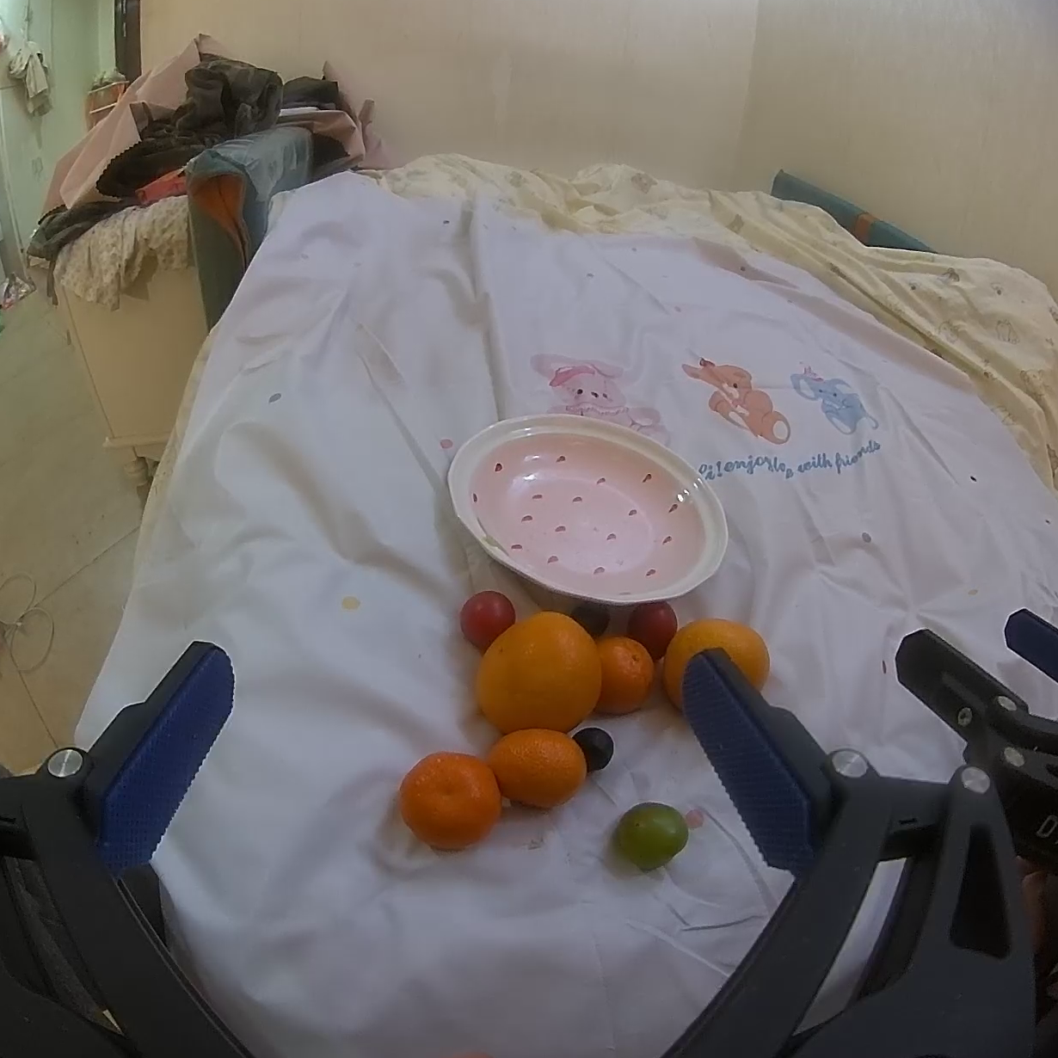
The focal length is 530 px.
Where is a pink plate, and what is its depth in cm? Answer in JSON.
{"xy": [584, 507], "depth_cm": 38.7}
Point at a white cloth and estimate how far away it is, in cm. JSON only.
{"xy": [384, 324], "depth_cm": 52.3}
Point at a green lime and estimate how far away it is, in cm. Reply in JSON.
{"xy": [651, 833], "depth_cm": 18.7}
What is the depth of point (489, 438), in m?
0.40
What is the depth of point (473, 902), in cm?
17.5
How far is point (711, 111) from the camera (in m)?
1.33
